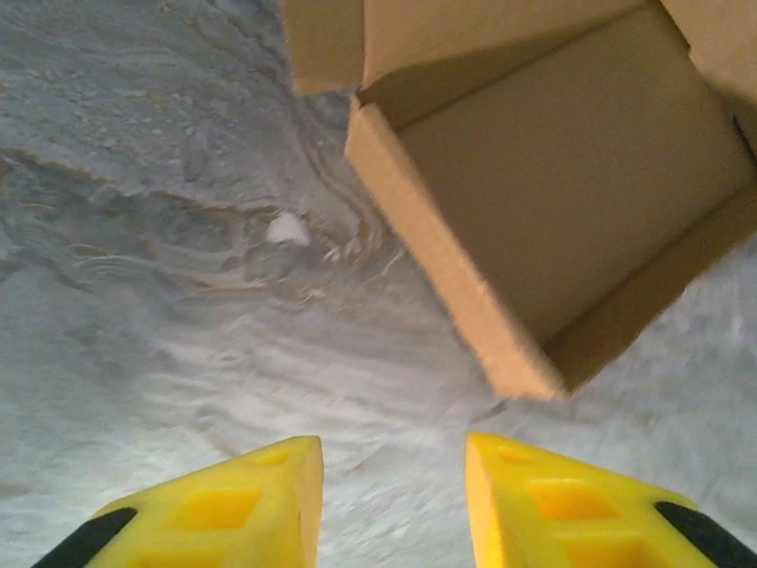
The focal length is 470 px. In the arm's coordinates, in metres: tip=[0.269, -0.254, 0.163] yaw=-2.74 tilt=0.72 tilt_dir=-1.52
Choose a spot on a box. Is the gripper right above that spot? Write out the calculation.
Box: at (552, 150)
Spot straight below the gripper: (306, 418)
Error right in the image: about 0.151 m
Error up in the image: about 0.163 m
Image right, in the arm's axes = (cos(yaw), sin(yaw)) = (cos(-2.74), sin(-2.74)) = (-0.920, -0.391)
Image up, in the arm's axes = (-sin(yaw), cos(yaw)) = (0.391, -0.920)
Move = error right * image right + error up * image up = 0.151 * (-0.920, -0.391) + 0.163 * (0.391, -0.920) = (-0.075, -0.209) m
Goal = tip + move = (0.269, -0.254) + (-0.075, -0.209) = (0.194, -0.463) m
Length of the move = sqrt((-0.075)^2 + (-0.209)^2) = 0.222 m
Lined up (within 0.02 m)? 0.222 >= 0.02, so no
